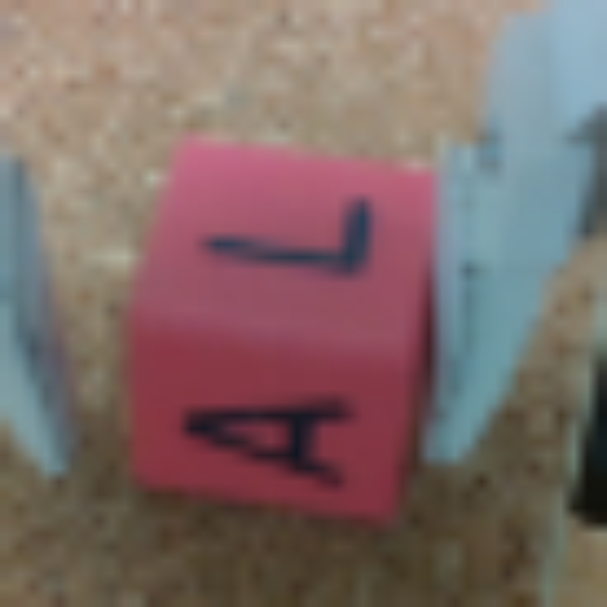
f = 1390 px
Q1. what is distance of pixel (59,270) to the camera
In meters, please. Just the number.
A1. 0.214

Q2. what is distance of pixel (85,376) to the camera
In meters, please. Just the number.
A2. 0.200

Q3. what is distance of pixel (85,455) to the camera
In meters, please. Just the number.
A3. 0.191

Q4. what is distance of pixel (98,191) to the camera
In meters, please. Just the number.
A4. 0.225

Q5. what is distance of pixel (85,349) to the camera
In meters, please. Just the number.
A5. 0.203

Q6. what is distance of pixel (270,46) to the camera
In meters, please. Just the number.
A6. 0.251

